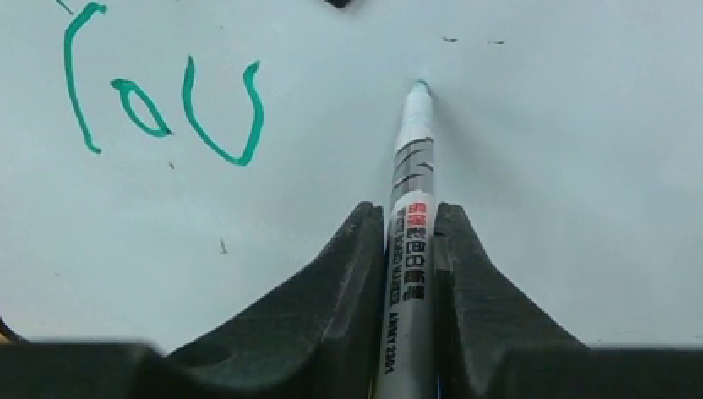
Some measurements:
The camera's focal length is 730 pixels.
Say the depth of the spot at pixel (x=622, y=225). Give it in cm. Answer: 21.5 cm
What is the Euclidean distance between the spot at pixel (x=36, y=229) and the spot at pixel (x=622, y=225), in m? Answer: 0.207 m
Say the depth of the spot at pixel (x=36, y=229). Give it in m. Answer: 0.282 m
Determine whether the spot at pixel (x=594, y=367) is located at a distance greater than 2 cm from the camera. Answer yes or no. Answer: yes
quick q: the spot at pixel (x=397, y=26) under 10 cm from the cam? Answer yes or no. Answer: no
